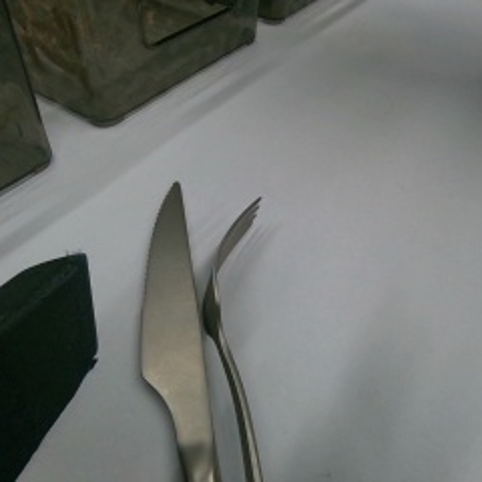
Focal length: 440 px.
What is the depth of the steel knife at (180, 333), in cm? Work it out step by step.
Physical size ≈ 2.1 cm
Opposite edges: (142, 339), (202, 331)
Apparent size = √((202 - 142)² + (339 - 331)²) = 61 px
Depth = focal length × physical size / apparent size = 440 × 2.1 / 61 = 15.1 cm
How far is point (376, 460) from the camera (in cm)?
13.4
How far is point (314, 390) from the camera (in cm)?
14.8
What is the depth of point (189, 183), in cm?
21.1
